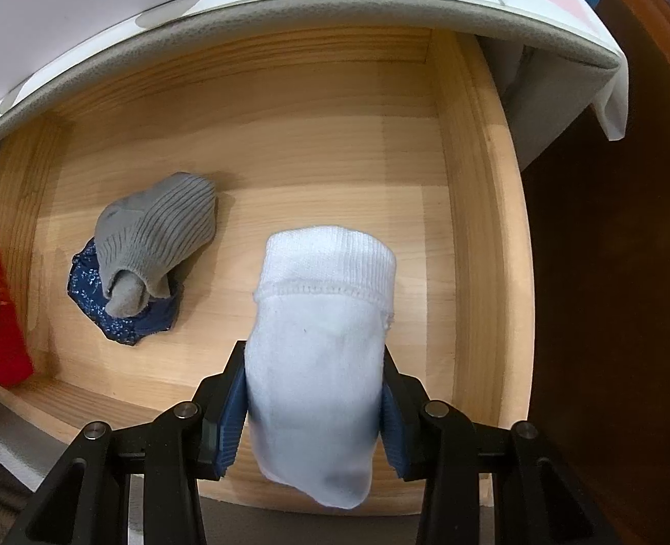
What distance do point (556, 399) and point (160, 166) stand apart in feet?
1.145

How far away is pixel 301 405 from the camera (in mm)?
89

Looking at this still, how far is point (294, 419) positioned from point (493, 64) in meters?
0.202

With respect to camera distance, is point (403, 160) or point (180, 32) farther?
point (403, 160)

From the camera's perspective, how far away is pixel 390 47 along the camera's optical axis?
0.664 ft

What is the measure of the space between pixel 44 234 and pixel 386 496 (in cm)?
35.7

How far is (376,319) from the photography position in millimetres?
100

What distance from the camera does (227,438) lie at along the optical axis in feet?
0.232

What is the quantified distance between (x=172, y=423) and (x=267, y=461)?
0.042m

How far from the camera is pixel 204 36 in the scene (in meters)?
0.076

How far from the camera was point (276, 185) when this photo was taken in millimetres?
206

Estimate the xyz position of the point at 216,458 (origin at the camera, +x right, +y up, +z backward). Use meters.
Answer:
(-0.027, -0.044, -0.061)

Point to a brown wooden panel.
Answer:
[628, 279]

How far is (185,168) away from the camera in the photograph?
0.691 ft

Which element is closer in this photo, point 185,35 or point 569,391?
point 185,35

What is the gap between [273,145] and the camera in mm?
209

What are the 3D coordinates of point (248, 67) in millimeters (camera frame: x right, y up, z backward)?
(-70, 173, -216)
